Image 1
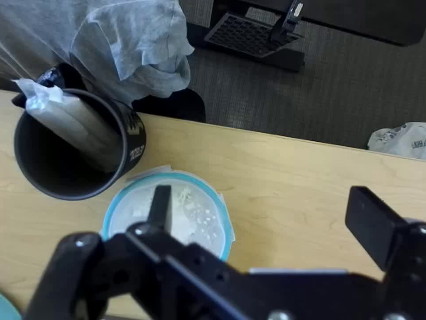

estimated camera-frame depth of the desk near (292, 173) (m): 0.494
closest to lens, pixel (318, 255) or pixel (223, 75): pixel (318, 255)
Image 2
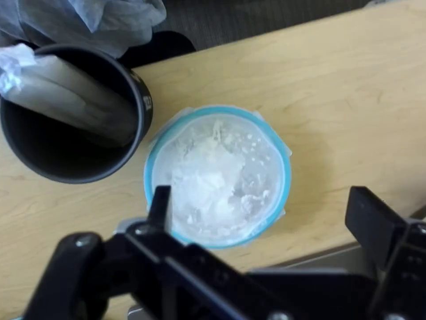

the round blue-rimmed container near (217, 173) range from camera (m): 0.361
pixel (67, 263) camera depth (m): 0.094
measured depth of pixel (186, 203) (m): 0.362
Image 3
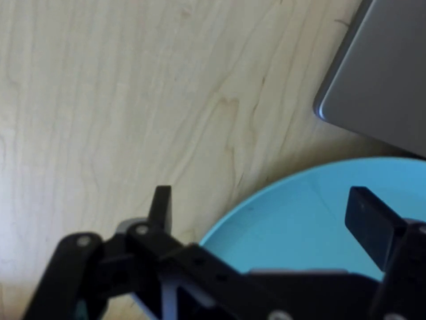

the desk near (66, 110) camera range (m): 0.187
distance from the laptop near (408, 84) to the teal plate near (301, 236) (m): 0.116
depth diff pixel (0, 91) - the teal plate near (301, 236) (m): -0.052
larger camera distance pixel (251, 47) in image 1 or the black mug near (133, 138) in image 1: pixel (251, 47) in image 1
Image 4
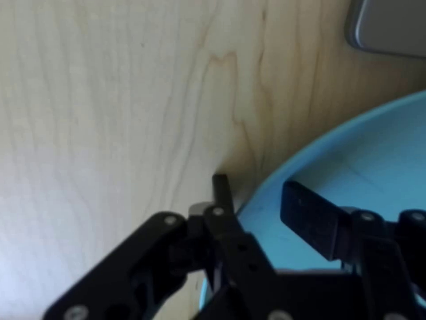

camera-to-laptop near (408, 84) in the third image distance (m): 0.190
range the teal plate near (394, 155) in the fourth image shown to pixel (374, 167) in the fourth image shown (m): 0.010
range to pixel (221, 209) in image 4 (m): 0.127
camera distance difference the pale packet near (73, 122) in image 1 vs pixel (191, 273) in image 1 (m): 0.236
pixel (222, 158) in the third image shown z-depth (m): 0.208
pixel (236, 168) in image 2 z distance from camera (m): 0.363
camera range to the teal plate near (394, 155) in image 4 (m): 0.158
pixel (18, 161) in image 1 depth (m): 0.304
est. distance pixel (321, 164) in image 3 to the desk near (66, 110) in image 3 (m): 0.163
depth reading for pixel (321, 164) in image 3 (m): 0.217
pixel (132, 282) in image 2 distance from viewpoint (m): 0.114
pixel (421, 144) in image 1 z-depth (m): 1.060
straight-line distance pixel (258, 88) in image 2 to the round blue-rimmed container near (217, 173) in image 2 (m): 0.139
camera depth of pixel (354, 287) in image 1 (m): 0.092
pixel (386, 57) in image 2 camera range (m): 0.438
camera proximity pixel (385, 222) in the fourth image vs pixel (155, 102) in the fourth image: pixel (385, 222) in the fourth image
